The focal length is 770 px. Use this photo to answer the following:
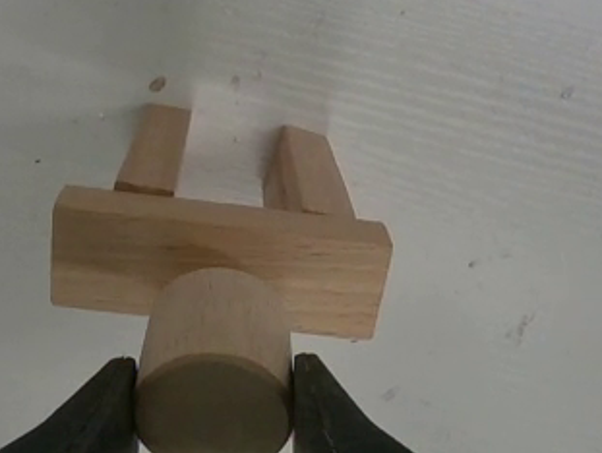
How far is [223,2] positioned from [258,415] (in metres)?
0.140

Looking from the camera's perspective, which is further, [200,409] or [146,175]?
[146,175]

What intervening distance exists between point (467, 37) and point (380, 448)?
6.91 inches

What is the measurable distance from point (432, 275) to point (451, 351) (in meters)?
0.033

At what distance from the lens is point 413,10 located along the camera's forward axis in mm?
238

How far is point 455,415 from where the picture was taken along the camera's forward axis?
0.300 m

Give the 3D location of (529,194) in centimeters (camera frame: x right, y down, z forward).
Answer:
(7.7, -1.0, 26.5)

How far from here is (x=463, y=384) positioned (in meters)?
0.294

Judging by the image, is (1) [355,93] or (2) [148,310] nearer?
(2) [148,310]

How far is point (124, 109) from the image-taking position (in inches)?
9.55

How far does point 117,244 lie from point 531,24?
15.0 cm

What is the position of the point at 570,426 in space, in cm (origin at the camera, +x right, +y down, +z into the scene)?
(10.6, 8.0, 30.6)

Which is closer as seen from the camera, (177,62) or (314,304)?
(314,304)

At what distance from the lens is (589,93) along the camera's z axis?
0.253m

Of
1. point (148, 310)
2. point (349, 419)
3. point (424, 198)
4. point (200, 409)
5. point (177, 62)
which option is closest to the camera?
point (349, 419)

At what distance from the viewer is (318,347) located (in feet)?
0.930

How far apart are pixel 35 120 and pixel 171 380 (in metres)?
0.139

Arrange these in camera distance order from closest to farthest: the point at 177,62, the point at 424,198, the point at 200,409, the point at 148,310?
the point at 200,409, the point at 148,310, the point at 177,62, the point at 424,198

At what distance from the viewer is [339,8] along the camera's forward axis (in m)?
0.236

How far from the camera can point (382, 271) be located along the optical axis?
17.3cm

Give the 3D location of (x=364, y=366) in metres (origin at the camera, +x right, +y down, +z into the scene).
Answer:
(0.024, 0.053, 0.288)

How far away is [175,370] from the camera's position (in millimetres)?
133

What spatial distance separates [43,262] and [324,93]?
0.112 meters
